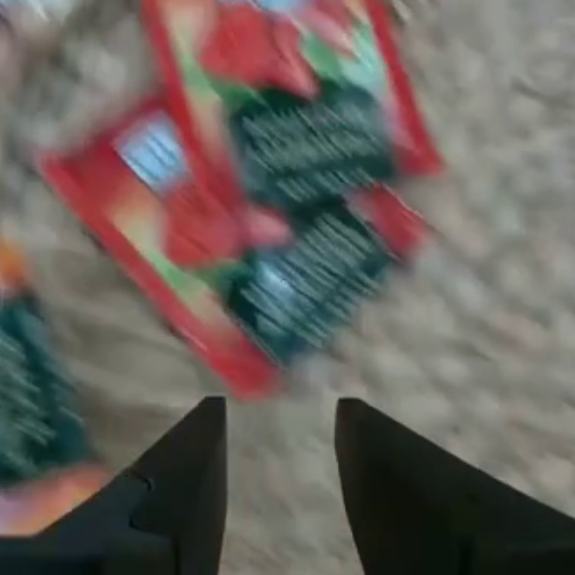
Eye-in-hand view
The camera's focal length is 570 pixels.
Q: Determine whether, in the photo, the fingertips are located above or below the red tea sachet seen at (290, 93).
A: below
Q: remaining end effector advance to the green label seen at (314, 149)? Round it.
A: 5 centimeters
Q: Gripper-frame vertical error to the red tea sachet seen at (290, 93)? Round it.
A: up 6 centimeters
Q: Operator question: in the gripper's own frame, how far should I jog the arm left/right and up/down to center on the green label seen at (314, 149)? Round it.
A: right 1 centimeter / up 5 centimeters
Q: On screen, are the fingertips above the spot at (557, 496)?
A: yes
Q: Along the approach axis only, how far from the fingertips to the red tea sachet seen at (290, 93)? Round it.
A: 6 centimeters
